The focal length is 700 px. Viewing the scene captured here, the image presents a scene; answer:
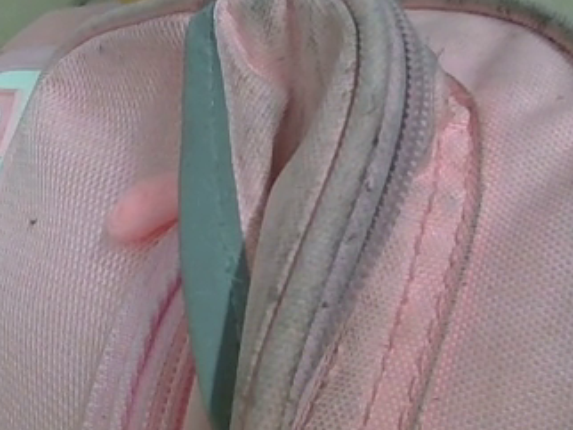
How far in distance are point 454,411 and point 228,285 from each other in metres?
0.048

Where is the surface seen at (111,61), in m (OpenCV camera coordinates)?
(-0.047, -0.042, 0.185)

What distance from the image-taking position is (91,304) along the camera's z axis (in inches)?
6.80

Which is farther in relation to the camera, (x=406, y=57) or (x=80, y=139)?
(x=80, y=139)

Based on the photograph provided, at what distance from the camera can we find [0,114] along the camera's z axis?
0.781ft

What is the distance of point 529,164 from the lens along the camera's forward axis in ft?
0.476

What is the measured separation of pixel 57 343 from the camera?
17.0 cm

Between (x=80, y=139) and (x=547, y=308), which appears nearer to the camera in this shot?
(x=547, y=308)

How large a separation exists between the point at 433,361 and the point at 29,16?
1.330 ft

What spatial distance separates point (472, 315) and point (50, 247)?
112 millimetres

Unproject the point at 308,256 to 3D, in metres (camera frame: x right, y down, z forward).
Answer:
(0.003, 0.006, 0.093)

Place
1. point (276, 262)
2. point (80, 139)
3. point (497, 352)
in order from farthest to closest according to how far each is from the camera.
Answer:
1. point (80, 139)
2. point (497, 352)
3. point (276, 262)

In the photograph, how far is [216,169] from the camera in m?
0.119

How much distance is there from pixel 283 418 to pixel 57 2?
42.8 centimetres

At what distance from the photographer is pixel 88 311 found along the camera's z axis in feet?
0.565

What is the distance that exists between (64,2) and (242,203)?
1.263ft

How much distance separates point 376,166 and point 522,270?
0.049 meters

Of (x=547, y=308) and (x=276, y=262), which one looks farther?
(x=547, y=308)

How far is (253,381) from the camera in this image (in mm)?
85

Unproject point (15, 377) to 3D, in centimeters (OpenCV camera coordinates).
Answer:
(-6.9, 4.1, 17.0)

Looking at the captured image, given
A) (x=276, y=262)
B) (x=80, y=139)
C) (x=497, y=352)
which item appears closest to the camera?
(x=276, y=262)

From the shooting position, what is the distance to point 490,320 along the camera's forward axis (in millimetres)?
131

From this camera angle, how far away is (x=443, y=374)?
12.6cm
